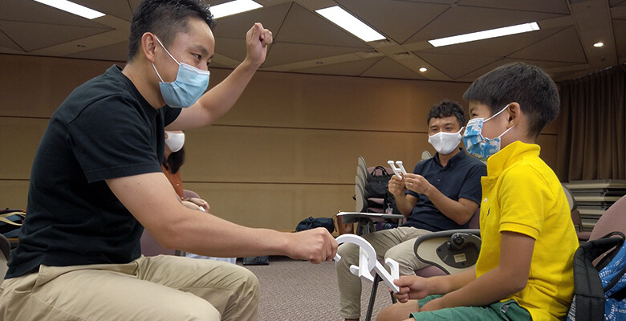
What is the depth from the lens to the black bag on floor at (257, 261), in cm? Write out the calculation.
Edge pixels: (241, 261), (269, 260)
True span across the view ≈ 30.3 cm
Apparent span = √((269 − 241)² + (261 − 260)²) = 28 px
Focal length ≈ 470 px
Distance = focal length × true span ÷ apparent span = 470 × 30.3 ÷ 28 = 508.6 cm
